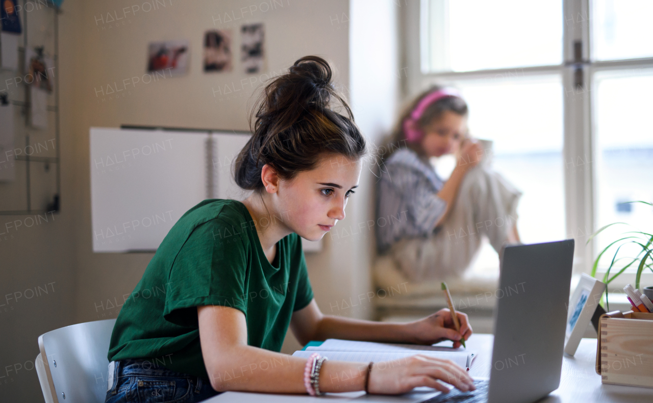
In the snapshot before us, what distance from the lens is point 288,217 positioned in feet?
3.41

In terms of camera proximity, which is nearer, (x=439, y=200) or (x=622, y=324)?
(x=622, y=324)

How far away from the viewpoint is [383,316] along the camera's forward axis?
2014 mm

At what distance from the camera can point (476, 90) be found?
81.0 inches

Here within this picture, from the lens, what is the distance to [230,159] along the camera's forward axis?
1.76m

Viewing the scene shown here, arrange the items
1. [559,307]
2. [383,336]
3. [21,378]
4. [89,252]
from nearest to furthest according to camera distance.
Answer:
[559,307] < [383,336] < [21,378] < [89,252]

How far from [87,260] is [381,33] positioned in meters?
1.58

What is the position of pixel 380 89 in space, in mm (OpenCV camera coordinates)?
(230, -478, 2004)

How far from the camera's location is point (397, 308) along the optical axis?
1.98 m

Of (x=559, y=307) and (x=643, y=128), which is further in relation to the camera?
(x=643, y=128)

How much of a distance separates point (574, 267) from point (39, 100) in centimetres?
220

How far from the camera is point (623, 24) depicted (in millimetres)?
1925

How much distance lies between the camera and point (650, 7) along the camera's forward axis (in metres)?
1.90

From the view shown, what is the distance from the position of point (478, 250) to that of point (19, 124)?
69.8 inches

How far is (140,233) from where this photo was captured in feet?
5.64

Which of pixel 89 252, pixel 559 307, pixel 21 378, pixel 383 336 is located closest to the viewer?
pixel 559 307

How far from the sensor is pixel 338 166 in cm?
100

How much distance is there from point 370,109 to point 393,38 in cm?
43

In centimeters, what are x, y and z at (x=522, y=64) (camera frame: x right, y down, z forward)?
(84, -59, 201)

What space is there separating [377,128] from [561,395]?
1302 millimetres

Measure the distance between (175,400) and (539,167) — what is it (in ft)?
5.55

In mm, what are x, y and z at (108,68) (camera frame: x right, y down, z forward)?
(-927, -565, 1996)

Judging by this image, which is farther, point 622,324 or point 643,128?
point 643,128
